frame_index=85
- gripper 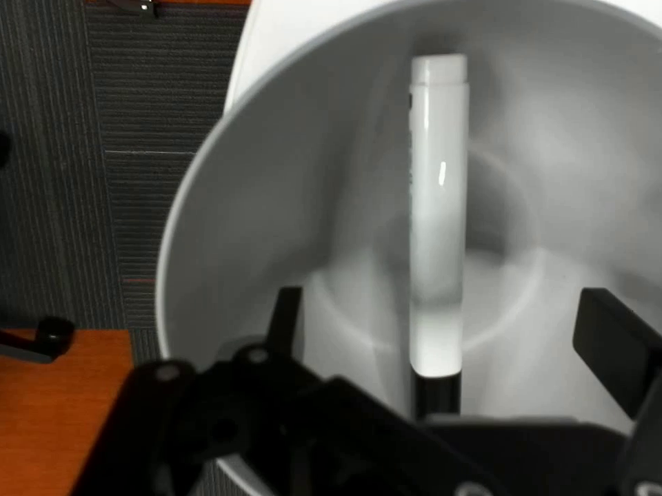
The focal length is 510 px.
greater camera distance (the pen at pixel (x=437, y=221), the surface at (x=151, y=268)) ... surface at (x=151, y=268)
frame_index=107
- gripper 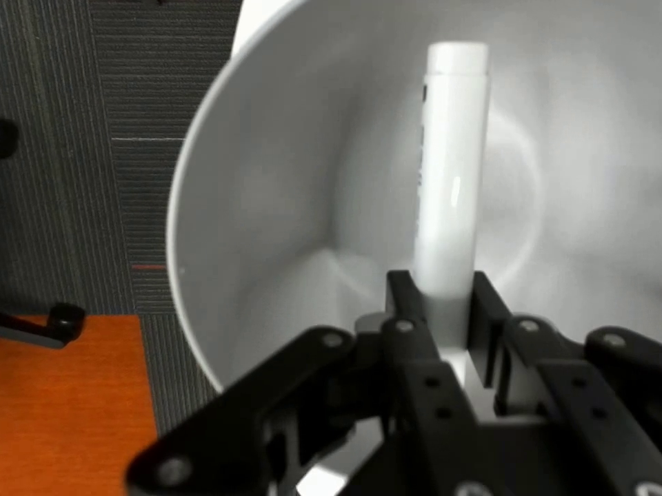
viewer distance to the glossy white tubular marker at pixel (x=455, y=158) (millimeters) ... 141
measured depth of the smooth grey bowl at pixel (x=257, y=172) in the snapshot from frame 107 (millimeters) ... 170
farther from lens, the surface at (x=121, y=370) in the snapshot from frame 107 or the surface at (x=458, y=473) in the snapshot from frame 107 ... surface at (x=121, y=370) in the snapshot from frame 107
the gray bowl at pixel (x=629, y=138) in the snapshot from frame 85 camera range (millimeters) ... 158
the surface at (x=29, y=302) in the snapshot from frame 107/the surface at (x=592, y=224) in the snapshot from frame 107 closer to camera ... surface at (x=592, y=224) in the snapshot from frame 107
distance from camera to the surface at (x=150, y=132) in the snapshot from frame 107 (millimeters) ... 907
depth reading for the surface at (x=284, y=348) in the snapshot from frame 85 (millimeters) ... 124
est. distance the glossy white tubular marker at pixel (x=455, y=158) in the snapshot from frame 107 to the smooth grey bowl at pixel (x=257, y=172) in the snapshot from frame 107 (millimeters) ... 66
